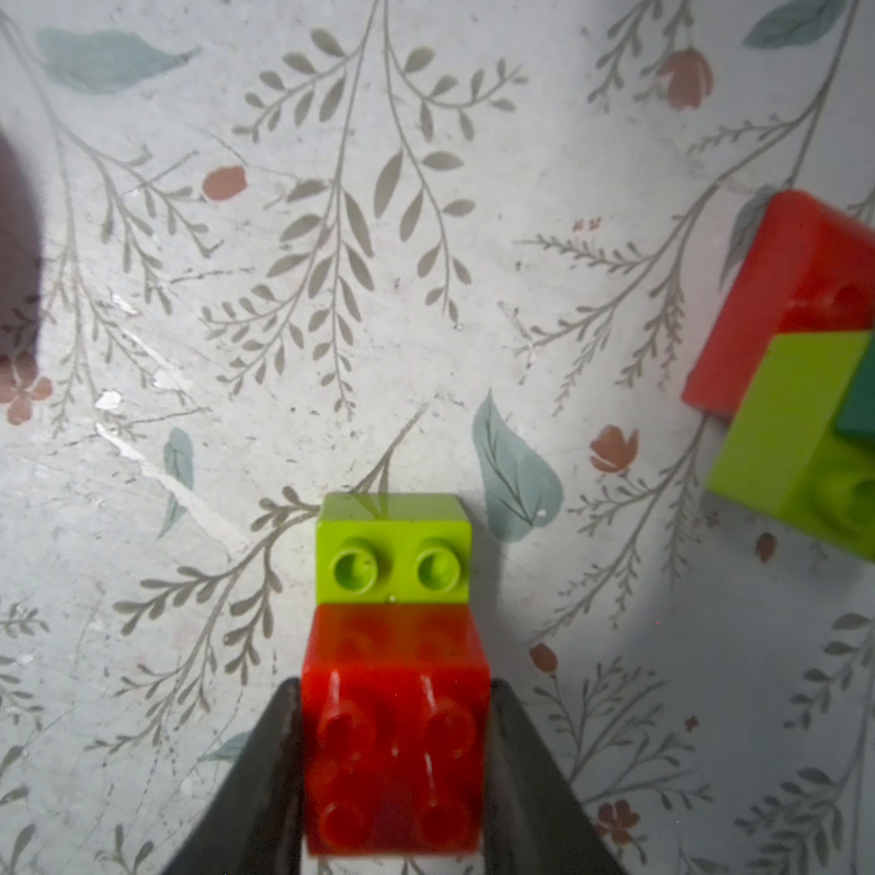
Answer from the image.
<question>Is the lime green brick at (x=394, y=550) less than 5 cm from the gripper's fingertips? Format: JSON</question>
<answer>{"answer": true}</answer>
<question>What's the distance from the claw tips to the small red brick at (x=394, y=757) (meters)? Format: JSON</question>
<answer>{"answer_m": 0.011}</answer>
